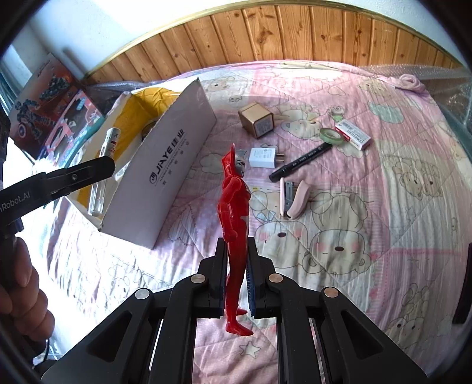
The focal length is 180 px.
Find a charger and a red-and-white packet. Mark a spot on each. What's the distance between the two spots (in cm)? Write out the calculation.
Charger: at (262, 157), depth: about 29.3 cm
Red-and-white packet: at (352, 136), depth: about 27.0 cm
Gap across the image: about 17.7 cm
Depth gap = 29.3 - 27.0 = 2.3 cm
Straight-line distance = sqrt(gap across the image^2 + depth gap^2) = sqrt(17.7^2 + 2.3^2) = 17.8 cm
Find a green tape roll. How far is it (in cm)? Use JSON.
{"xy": [332, 136], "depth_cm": 29.4}
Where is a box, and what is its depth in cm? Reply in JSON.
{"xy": [165, 177], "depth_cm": 28.7}
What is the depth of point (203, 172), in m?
0.336
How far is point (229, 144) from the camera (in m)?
0.349
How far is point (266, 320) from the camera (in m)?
0.202
